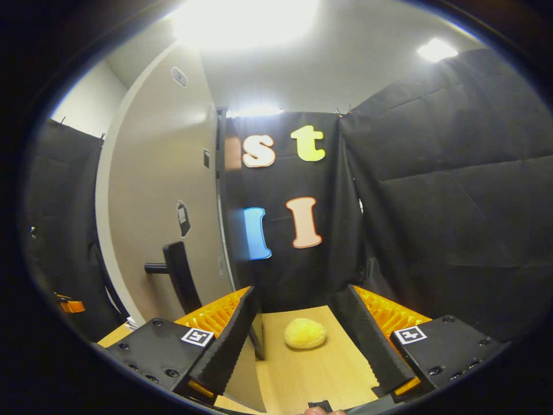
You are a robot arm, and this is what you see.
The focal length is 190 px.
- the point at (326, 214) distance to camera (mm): 1019
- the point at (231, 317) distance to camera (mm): 97
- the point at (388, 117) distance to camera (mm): 685
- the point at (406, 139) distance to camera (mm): 607
